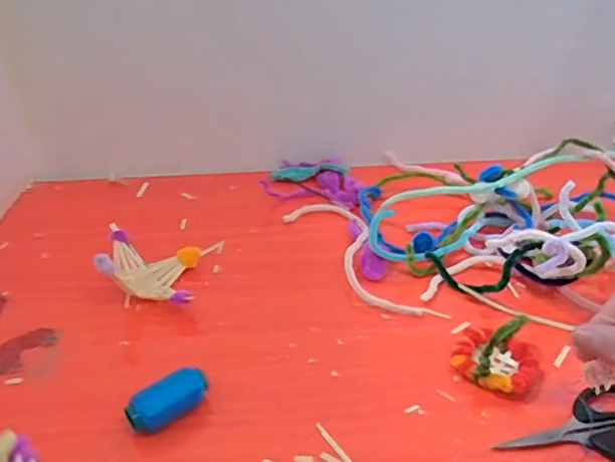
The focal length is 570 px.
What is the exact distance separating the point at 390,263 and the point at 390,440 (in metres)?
0.18

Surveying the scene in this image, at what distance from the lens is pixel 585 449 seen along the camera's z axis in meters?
0.37

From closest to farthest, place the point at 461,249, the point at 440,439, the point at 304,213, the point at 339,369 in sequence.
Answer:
the point at 440,439 → the point at 339,369 → the point at 461,249 → the point at 304,213

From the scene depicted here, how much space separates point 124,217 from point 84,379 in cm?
21.7

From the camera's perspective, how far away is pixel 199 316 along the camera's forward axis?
488 millimetres

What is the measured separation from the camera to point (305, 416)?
395 mm

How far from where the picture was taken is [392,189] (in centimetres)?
63.6

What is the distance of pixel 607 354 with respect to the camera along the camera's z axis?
32.0 centimetres

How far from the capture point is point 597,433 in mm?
375

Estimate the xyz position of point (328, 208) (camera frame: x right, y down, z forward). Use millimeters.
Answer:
(22, -24, 610)

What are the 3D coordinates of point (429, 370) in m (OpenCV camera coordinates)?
(0.092, 0.105, 0.430)

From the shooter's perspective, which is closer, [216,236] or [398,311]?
[398,311]

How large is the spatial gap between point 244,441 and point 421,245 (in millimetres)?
247

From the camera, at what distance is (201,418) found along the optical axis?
0.40 m

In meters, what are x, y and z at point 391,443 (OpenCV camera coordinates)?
(0.055, 0.140, 0.377)

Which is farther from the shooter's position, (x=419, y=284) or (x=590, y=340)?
(x=419, y=284)

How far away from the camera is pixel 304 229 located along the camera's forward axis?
58.5cm

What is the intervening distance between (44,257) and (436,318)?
0.37m

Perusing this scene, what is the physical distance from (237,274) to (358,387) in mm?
174

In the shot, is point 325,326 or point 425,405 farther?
point 325,326

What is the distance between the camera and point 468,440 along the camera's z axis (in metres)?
0.38

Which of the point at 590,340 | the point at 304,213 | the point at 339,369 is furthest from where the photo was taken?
the point at 304,213

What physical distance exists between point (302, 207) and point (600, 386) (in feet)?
1.12
